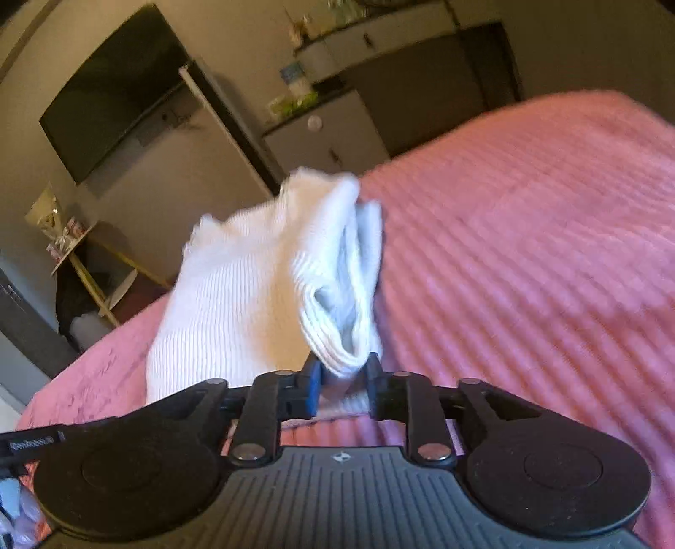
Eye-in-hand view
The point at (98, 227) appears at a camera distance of 155.4 cm.
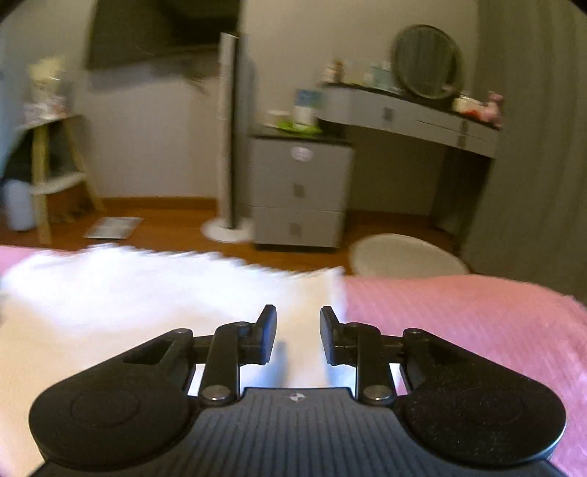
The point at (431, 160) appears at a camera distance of 142.3 cm.
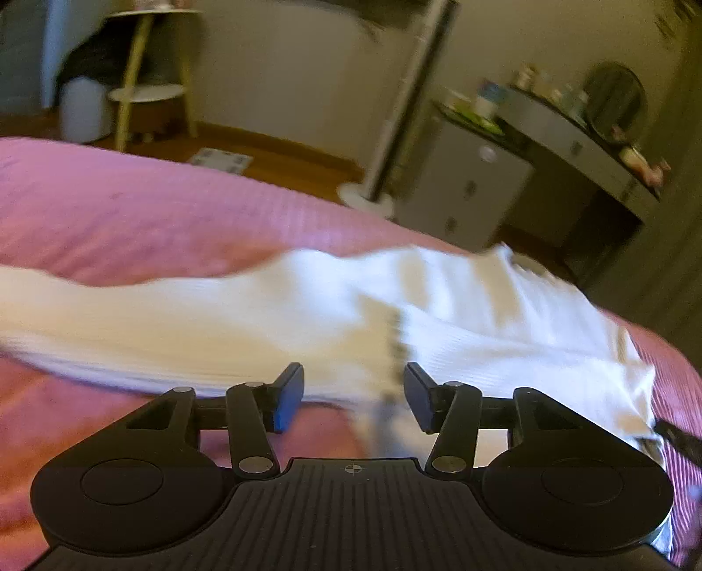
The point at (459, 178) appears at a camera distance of 114.0 cm.
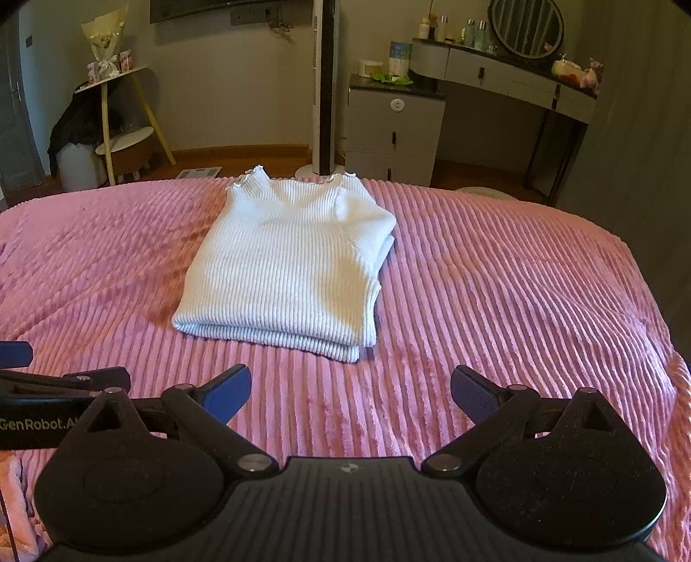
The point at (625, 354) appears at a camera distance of 29.0 cm.
